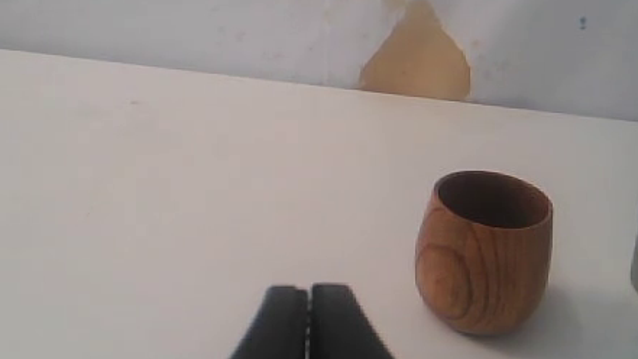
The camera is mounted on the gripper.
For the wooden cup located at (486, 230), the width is 5.9 cm.
